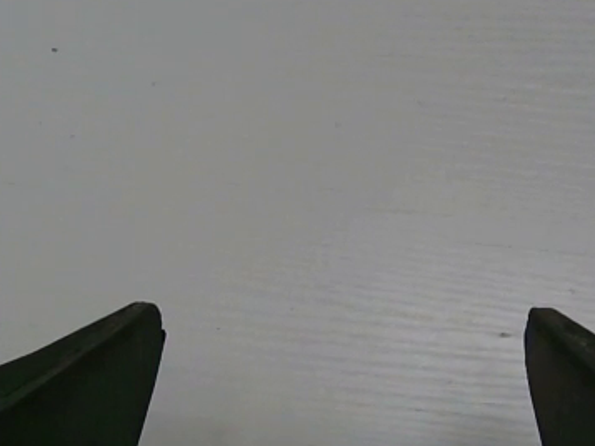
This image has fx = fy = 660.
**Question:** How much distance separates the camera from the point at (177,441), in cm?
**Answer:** 19.6 cm

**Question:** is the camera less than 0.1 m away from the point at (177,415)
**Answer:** no

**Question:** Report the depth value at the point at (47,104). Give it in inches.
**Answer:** 10.3 in

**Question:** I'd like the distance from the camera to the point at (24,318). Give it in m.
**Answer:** 0.223 m

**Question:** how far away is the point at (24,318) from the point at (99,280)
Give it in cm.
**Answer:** 2.7 cm

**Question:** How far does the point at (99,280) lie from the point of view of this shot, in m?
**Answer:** 0.224 m

